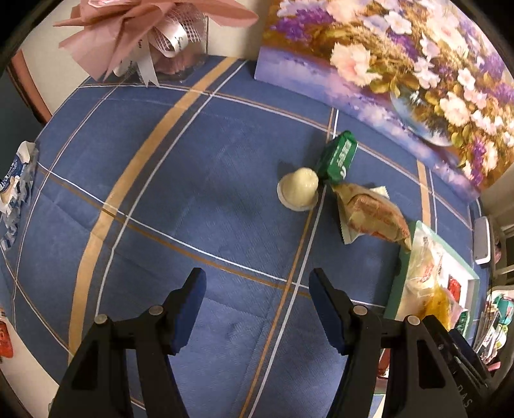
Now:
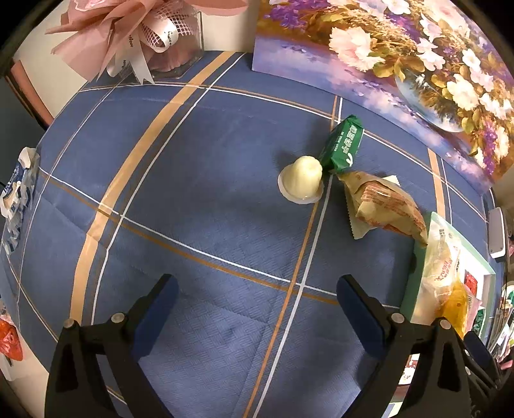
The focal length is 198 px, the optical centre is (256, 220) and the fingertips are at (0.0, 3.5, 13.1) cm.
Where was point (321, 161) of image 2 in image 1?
[317, 173]
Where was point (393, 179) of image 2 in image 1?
[381, 190]
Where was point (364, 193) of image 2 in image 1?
[355, 204]
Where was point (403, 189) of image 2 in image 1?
[390, 200]
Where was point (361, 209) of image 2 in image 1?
[352, 218]
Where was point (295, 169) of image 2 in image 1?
[293, 180]
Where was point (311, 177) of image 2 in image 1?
[307, 188]
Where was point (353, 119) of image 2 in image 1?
[348, 134]
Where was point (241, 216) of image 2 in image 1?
[243, 221]
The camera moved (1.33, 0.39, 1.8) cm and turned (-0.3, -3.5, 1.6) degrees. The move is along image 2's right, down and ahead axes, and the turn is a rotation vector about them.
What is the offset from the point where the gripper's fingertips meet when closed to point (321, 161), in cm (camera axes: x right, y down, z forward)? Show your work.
In image 1: (317, 173)
Lens distortion: small
With the camera's turn undone = (317, 173) rotated by (0.3, 3.5, -1.6) degrees = (329, 169)
Shift in x = 329 − 321 = 8 px, too small to triangulate
Estimated depth ≈ 19.2 cm
Right of the camera ≈ 6.7 cm
Down from the camera ≈ -6.1 cm
From the fingertips = (right, down, depth) − fingertips = (6.7, -6.1, 19.2) − (0.0, 3.5, 13.1) = (6.7, -9.6, 6.1) cm
If I closed now, would that point be between the fingertips? no
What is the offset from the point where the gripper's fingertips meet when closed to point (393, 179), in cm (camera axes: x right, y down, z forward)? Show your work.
In image 1: (381, 190)
Lens distortion: too large to triangulate
Estimated depth ≈ 19.6 cm
Right of the camera ≈ 16.8 cm
Down from the camera ≈ -5.0 cm
From the fingertips = (right, down, depth) − fingertips = (16.8, -5.0, 19.6) − (0.0, 3.5, 13.1) = (16.8, -8.5, 6.5) cm
If I closed now, would that point be between the fingertips? no
